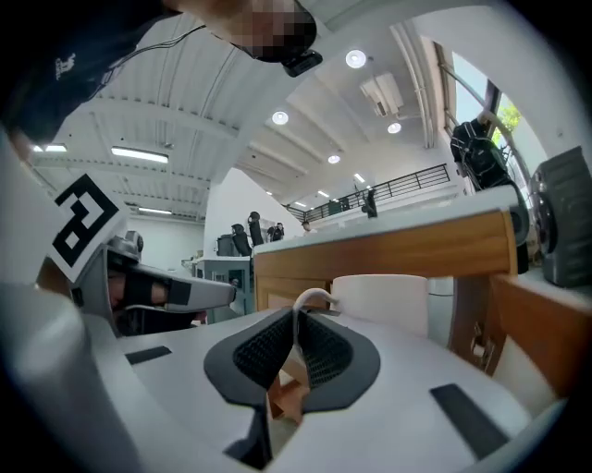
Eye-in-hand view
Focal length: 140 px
How far off is pixel (191, 208) from whoever took this picture? Roughly is fine. Answer: Depth: 14 feet.
Give me the depth of pixel (361, 154). Roughly is fine. Answer: The camera is 19 feet from pixel (361, 154).
Would pixel (171, 239) be farther from the viewpoint than pixel (222, 159)? Answer: yes
Please determine whether pixel (369, 259) is closer to the camera than pixel (339, 134). Answer: yes
From where this photo was taken, how far away is pixel (197, 143)? Roughly is fine. Answer: Somewhere near 6 feet.
Find the real distance, not the image one, between pixel (197, 143) and pixel (191, 208). Roughly is fine. Answer: The distance is about 10 feet.
